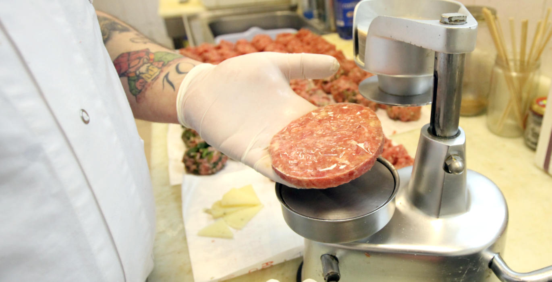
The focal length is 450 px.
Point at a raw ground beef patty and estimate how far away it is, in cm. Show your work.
Position in the image: (328, 146)
Opposite edges: (272, 165), (380, 127)
Apparent span = √((380 − 272)² + (165 − 127)²) = 114 px
Actual span ≈ 10.3 cm
Distance = focal length × actual span ÷ apparent span = 450 × 10.3 ÷ 114 = 40.7 cm
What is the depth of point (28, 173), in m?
0.341
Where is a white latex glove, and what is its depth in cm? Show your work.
Position in the image: (248, 101)
Opposite edges: (184, 126), (338, 63)
Apparent span = √((338 − 184)² + (126 − 63)²) = 166 px
Actual span ≈ 18.2 cm
Distance = focal length × actual span ÷ apparent span = 450 × 18.2 ÷ 166 = 49.3 cm
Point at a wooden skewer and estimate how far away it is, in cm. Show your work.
Position in the image: (505, 59)
Opposite edges: (487, 9), (521, 126)
Apparent span = √((521 − 487)² + (126 − 9)²) = 122 px
Actual span ≈ 17.5 cm
Distance = focal length × actual span ÷ apparent span = 450 × 17.5 ÷ 122 = 64.5 cm
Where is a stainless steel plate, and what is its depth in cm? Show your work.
Position in the image: (342, 207)
Opposite edges: (286, 220), (395, 193)
Apparent span = √((395 − 286)² + (220 − 193)²) = 112 px
Actual span ≈ 9.6 cm
Distance = focal length × actual span ÷ apparent span = 450 × 9.6 ÷ 112 = 38.6 cm
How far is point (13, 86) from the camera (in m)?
0.334
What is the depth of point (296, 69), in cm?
48.9
